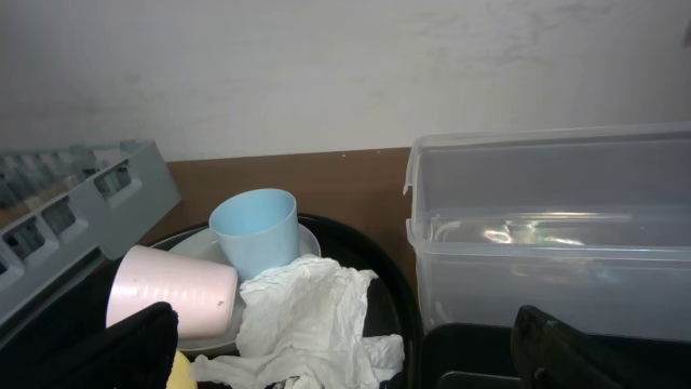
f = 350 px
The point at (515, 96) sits 0.544 metres from the camera.
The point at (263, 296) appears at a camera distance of 0.300 metres.
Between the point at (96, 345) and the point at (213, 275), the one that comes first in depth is the point at (96, 345).
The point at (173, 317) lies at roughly 0.094 metres from the camera.
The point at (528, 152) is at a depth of 0.348 metres.
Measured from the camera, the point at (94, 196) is 0.415 metres away.
